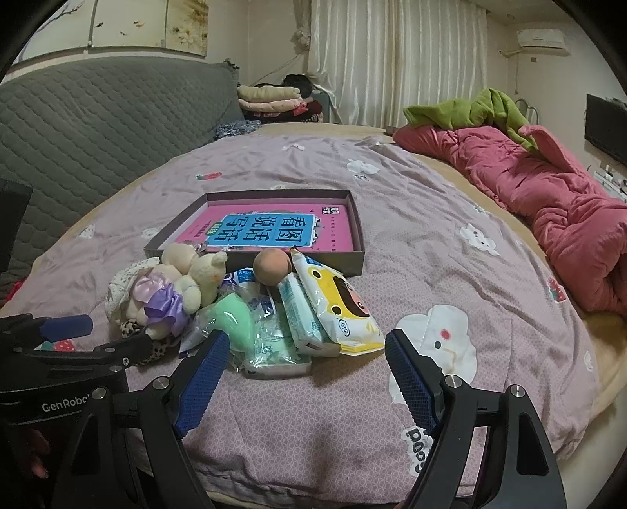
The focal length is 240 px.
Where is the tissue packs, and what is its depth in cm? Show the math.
Position in the image: (333, 301)
Edges: (299, 254), (369, 353)
Span in the image = √((369 − 299)² + (353 − 254)²) = 121 px
Actual span ≈ 11.2 cm
Depth = focal length × actual span ÷ span in the image = 240 × 11.2 ÷ 121 = 22.2 cm
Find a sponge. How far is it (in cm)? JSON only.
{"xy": [233, 317], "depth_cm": 18.5}
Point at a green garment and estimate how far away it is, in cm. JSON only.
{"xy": [470, 111], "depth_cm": 71.9}
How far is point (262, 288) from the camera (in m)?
0.245
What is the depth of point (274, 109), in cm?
160.6
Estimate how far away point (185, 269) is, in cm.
23.5
